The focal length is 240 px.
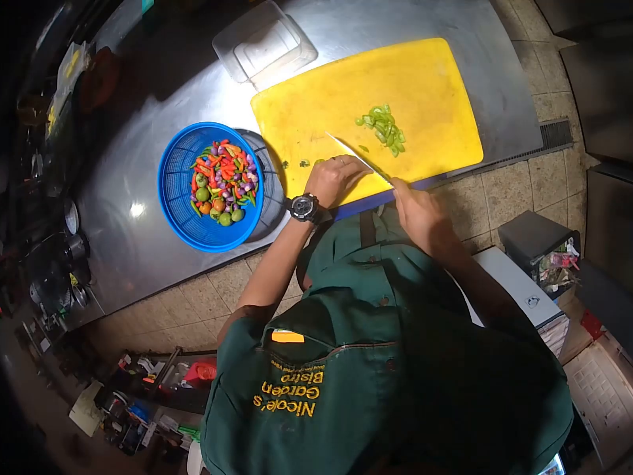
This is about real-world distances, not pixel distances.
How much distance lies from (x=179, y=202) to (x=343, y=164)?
0.401m

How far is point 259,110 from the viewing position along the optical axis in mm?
460

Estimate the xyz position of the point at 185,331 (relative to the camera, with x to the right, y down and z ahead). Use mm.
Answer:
(-1297, 882, 1970)

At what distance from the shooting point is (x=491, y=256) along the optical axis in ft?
3.486

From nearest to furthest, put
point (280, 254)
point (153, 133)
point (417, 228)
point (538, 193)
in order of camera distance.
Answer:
point (417, 228)
point (280, 254)
point (153, 133)
point (538, 193)

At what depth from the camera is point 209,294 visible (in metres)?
1.741

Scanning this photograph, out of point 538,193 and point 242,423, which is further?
point 538,193

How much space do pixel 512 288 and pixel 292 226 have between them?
1050mm

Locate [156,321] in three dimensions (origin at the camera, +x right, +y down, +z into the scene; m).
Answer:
(-1.723, 0.856, 2.048)

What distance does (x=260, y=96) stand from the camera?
1.466ft

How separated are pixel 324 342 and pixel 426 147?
418 mm

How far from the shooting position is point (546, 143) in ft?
3.096

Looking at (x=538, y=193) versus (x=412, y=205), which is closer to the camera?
(x=412, y=205)

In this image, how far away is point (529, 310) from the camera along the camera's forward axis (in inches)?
28.47

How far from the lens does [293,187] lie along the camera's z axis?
0.513 meters

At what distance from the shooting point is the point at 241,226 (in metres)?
0.536

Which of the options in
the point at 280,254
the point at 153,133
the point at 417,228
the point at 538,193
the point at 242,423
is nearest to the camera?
the point at 242,423

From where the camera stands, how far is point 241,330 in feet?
1.018

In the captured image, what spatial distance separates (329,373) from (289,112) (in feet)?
1.534

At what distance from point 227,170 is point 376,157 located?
0.330 m

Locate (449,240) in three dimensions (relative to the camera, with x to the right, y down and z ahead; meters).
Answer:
(0.205, 0.006, 0.338)

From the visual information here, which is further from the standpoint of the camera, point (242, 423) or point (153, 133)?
point (153, 133)

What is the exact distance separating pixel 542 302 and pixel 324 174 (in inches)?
43.75
